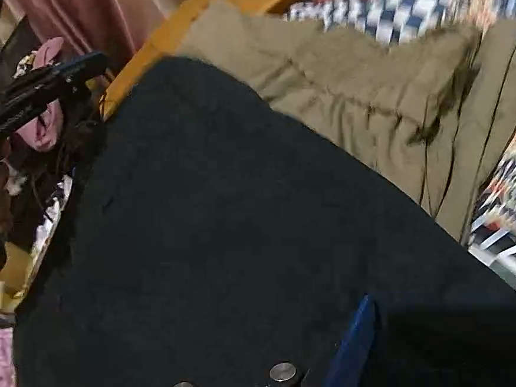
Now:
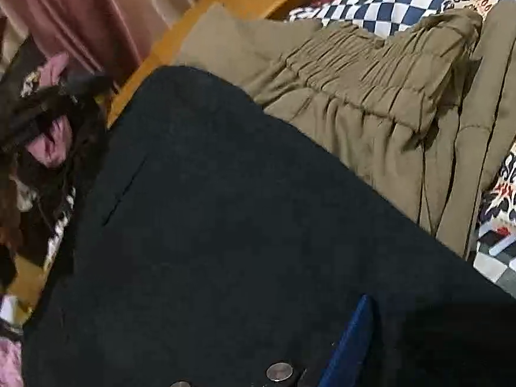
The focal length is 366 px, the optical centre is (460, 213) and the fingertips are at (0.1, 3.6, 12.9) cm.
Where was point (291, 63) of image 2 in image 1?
[297, 62]
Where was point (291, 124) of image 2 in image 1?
[296, 119]
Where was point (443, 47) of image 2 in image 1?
[446, 54]
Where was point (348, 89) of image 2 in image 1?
[355, 88]
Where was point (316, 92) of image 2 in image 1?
[322, 91]
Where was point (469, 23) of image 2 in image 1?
[470, 35]
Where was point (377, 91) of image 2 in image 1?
[383, 90]
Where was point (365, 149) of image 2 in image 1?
[370, 143]
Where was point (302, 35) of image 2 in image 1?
[307, 34]
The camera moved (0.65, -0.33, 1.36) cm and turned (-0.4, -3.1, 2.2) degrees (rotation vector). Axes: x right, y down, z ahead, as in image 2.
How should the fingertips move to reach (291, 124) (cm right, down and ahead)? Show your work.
Same point in image 1: (296, 119)
Lens distortion: too large to triangulate
Depth by eye ≈ 15.3 cm
Right of the camera ≈ -7.9 cm
Down from the camera ≈ -4.1 cm
From the fingertips = (right, down, depth) − fingertips = (-7.9, -4.1, 15.3) − (0.1, 3.6, 12.9) = (-8.0, -7.7, 2.4) cm
Between the fingers? no
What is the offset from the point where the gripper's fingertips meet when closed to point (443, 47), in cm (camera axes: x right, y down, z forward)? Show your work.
Same point in image 1: (446, 54)
Lens distortion: significant, but it mostly cancels in the depth
Corrected for the turn = (446, 54) rotated by (0.4, 3.1, -2.2) degrees = (460, 51)
Parallax in x = 460 − 443 = 17 px
Pixels from centre = 460 − 460 = 0 px
Depth = (focal length × move right − pixels from centre × move ahead) ÷ parallax = (366 × 0.65 − 0 × 1.36) ÷ 17 = (237.9 − 0) ÷ 17 = 237.9 ÷ 17 = 14.0 cm
Right of the camera ≈ -0.7 cm
Down from the camera ≈ -6.9 cm
From the fingertips = (right, down, depth) − fingertips = (-0.7, -6.9, 14.0) − (0.1, 3.6, 12.9) = (-0.8, -10.5, 1.1) cm
Between the fingers? no
